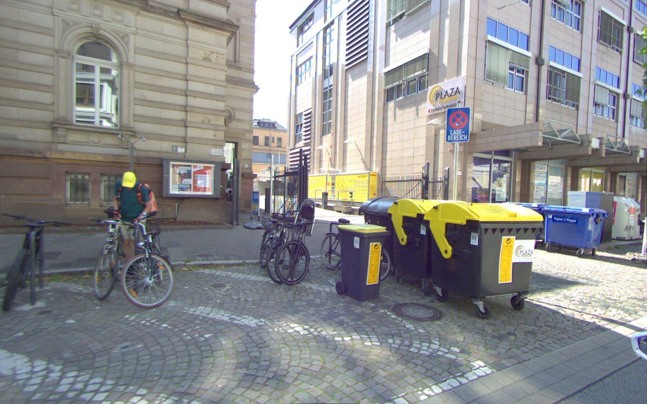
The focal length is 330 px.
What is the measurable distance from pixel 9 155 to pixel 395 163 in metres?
16.4

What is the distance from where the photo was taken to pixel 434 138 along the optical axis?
660 inches

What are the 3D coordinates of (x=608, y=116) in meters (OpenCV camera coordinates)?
(19.41, -5.82, 22.80)

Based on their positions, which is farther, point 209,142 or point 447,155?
point 447,155

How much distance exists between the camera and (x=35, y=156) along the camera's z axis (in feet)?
29.9

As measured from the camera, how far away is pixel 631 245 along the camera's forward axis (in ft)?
35.6

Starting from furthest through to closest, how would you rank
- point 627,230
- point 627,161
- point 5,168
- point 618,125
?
1. point 618,125
2. point 627,161
3. point 627,230
4. point 5,168

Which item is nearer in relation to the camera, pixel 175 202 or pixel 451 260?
pixel 451 260

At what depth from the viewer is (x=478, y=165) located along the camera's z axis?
17.8 meters

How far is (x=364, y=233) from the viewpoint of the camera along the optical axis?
15.7 feet

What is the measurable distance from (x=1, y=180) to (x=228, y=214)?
5.96 m

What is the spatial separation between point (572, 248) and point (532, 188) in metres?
11.4

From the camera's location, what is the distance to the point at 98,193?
10090mm

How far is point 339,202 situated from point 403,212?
51.5 ft

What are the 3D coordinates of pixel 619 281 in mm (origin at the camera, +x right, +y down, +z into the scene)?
(5519, 1388, 6241)

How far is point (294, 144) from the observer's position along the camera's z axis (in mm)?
31862

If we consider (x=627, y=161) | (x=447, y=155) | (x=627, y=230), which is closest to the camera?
(x=627, y=230)

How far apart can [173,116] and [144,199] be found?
632 centimetres

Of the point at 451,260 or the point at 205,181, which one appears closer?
the point at 451,260

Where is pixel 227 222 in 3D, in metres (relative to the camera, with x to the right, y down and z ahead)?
(-3.07, 0.55, 10.35)

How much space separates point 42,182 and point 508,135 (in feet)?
54.6

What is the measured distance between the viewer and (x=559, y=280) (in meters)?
6.20

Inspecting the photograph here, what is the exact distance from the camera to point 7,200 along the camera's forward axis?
8.80 metres
